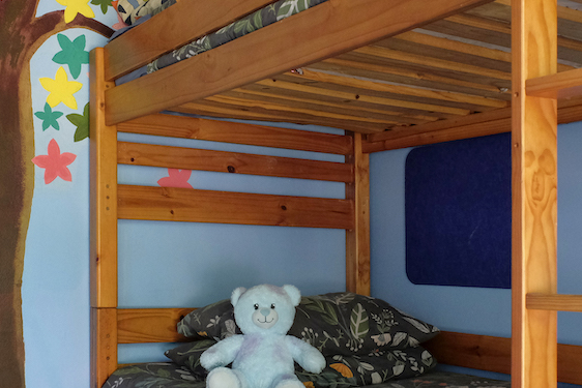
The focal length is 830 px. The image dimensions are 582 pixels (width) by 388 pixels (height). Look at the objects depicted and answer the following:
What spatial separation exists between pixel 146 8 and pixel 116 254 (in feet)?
2.43

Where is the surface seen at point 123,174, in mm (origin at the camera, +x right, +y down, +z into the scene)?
(-530, -62, 2621)

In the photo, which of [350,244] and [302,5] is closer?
[302,5]

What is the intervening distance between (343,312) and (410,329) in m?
0.23

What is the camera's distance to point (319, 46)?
1.61m

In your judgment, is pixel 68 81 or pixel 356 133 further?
pixel 356 133

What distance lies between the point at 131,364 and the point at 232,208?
614 millimetres

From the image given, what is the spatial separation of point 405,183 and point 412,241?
0.69ft

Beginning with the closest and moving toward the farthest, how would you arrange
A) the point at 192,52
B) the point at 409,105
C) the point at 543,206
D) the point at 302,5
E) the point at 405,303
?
the point at 543,206 < the point at 302,5 < the point at 192,52 < the point at 409,105 < the point at 405,303

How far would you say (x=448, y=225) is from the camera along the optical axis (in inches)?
110

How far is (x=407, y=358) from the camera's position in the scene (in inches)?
97.7

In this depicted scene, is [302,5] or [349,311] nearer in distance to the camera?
[302,5]

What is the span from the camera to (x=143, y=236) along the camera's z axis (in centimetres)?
265

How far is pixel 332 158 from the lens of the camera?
3.10m

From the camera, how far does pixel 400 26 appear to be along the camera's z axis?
4.62 feet

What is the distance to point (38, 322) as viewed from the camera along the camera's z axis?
2.43 meters

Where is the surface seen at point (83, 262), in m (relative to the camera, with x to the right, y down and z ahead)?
(-0.64, 0.21, 2.53)

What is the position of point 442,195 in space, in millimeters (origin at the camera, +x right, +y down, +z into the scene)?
(514, 5, 2822)

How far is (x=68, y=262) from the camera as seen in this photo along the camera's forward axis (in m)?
2.50

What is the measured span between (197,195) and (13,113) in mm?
626

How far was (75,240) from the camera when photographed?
8.25 ft

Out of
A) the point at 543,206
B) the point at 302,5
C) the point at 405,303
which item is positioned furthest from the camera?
the point at 405,303

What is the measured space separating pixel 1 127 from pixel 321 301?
109 centimetres
